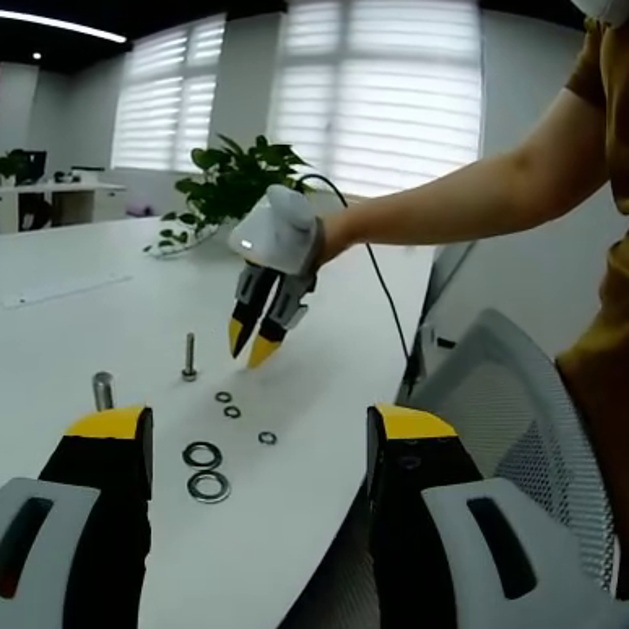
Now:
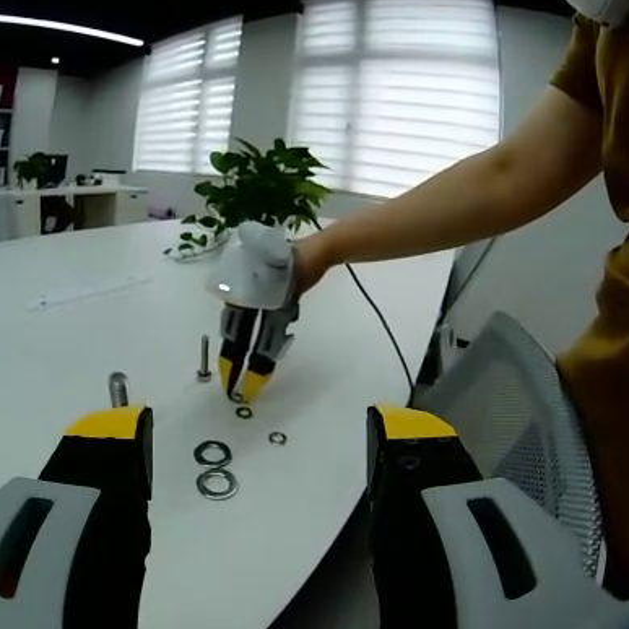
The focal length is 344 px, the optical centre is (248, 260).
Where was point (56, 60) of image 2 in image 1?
[37, 56]
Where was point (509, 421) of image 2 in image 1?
[503, 417]
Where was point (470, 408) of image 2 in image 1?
[459, 408]
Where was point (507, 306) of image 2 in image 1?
[495, 305]
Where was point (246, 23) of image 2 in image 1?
[229, 21]
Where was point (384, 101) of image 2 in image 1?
[365, 101]
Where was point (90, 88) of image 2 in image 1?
[70, 84]
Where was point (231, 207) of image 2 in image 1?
[211, 204]
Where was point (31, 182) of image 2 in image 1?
[10, 179]
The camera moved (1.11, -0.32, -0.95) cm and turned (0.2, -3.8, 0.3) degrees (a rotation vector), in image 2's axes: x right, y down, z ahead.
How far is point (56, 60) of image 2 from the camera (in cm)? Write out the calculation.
In image 1: (37, 56)
Lens distortion: too large to triangulate
Depth by eye ~ 387.8 cm
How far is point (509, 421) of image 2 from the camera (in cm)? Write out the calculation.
In image 1: (503, 417)
Lens distortion: too large to triangulate
Depth by eye ~ 20.9 cm
